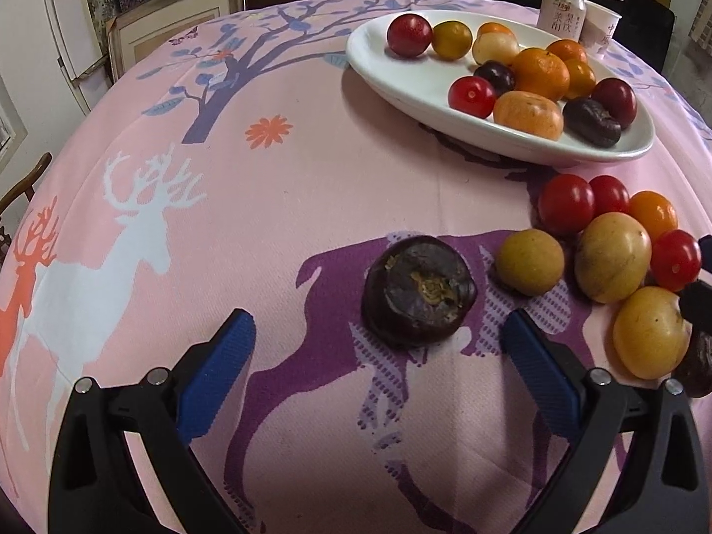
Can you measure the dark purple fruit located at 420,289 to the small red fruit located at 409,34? 21.4 cm
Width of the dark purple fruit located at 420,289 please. 3.7 cm
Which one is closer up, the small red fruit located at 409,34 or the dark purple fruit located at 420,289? the dark purple fruit
